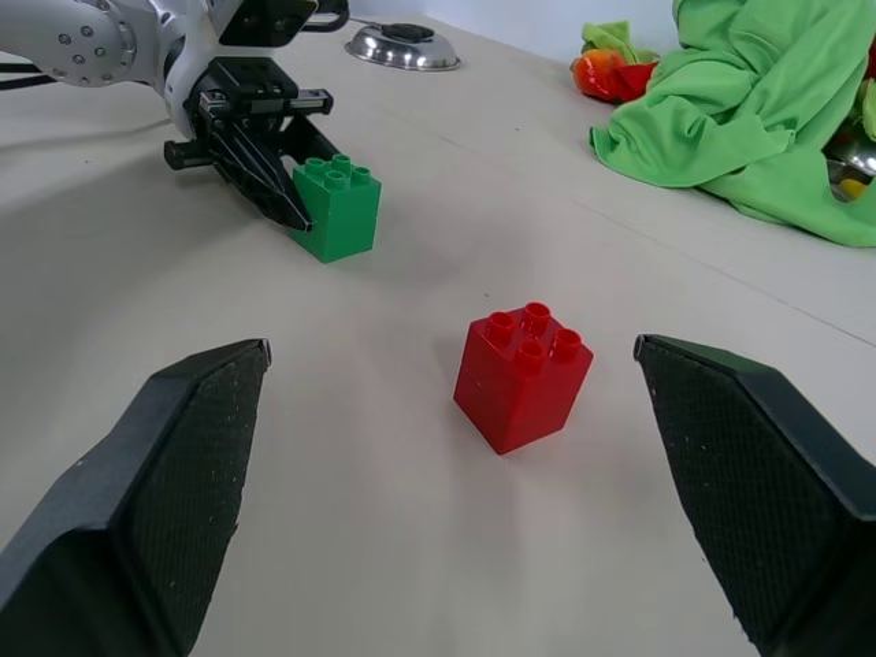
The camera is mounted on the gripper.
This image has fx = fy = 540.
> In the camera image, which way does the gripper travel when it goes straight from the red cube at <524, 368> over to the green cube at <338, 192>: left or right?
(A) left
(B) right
(A) left
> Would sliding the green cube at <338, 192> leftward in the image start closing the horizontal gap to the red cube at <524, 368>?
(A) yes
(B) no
(B) no
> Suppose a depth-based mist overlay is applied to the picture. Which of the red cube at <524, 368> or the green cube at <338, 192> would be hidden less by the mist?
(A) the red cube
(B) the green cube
(A) the red cube
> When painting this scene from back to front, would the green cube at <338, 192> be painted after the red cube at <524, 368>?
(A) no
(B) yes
(A) no
